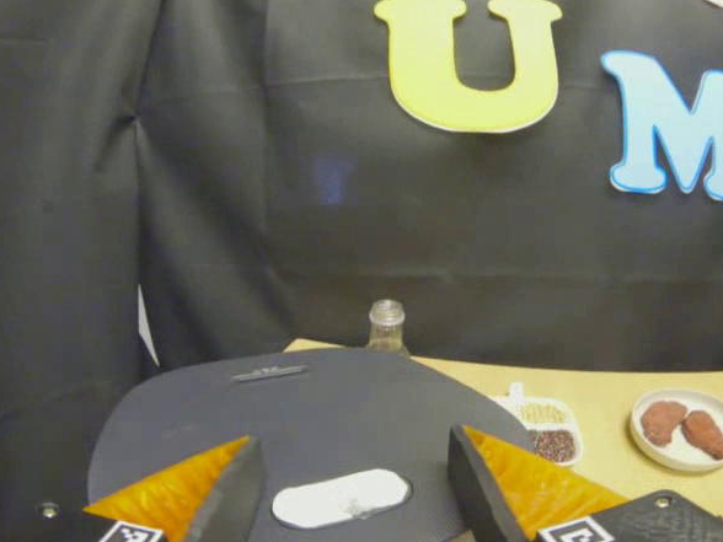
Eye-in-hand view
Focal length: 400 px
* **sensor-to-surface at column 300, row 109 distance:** 71.2 cm
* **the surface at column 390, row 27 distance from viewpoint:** 60.4 cm
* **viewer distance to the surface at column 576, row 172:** 61.2 cm
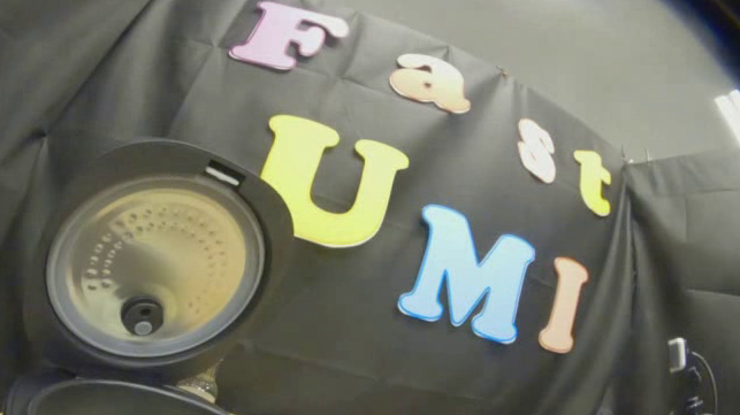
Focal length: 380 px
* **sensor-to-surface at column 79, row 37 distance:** 72.0 cm
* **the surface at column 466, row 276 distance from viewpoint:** 99.2 cm
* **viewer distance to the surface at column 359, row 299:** 88.9 cm
